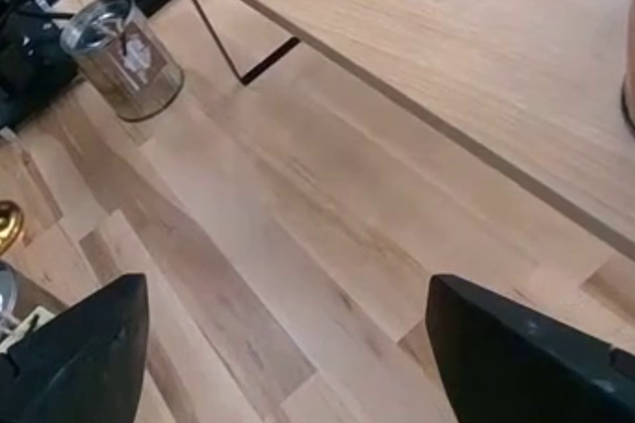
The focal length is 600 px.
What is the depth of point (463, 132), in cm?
22.7
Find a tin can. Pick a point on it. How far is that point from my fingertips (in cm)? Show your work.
Where the fingertips would meet: at (300, 296), depth ≈ 10.9 cm
Tin can: at (116, 51), depth ≈ 50.6 cm
Forward = object depth − fingertip depth = 50.6 − 10.9 = 39.7 cm
Right of the fingertips ≈ -11.7 cm
Down from the fingertips ≈ -13.9 cm
Straight-line distance = √(forward² + right² + down²) = √(39.7² + (-11.7)² + (-13.9)²) = 43.7 cm
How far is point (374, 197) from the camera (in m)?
0.41
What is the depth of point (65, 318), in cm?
8.5
